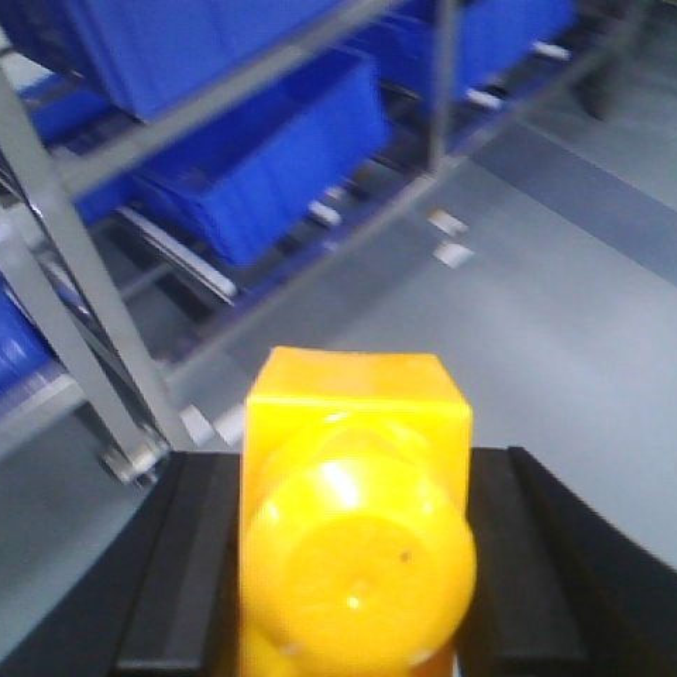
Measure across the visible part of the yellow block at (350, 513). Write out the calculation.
Physical size ≈ 2.9 cm
Opposite edges: (240, 511), (469, 517)
Apparent size = √((469 - 240)² + (517 - 511)²) = 229 px
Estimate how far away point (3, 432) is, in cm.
90.5
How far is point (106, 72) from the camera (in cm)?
73.6
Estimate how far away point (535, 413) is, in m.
1.300
